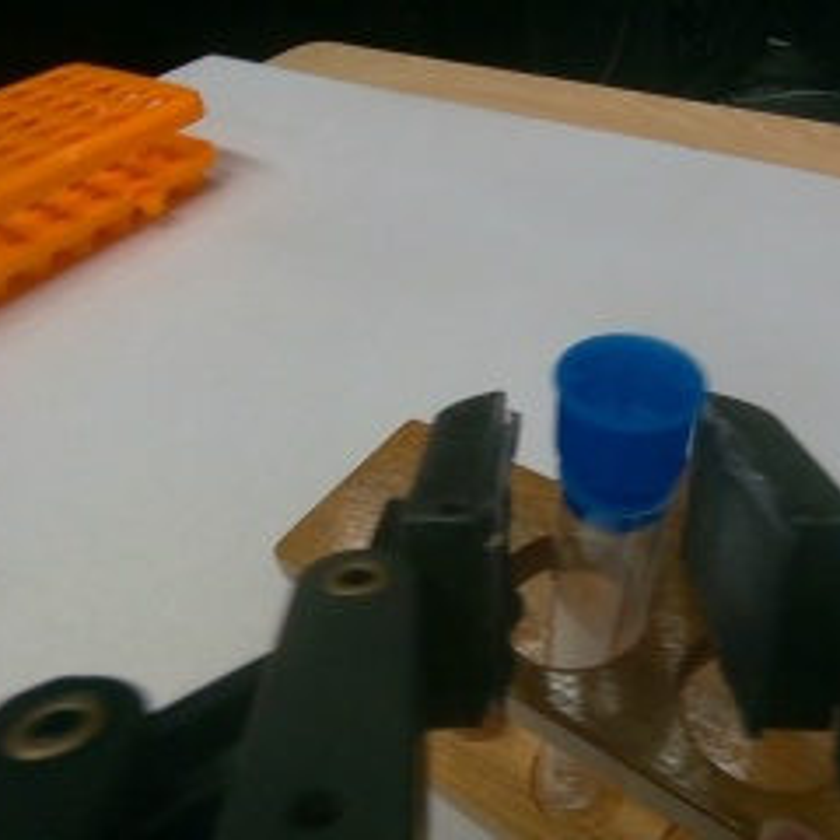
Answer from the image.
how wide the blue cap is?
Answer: 0.012 m.
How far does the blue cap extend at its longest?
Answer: 0.017 m.
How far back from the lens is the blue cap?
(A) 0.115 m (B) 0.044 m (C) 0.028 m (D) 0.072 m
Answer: (D) 0.072 m
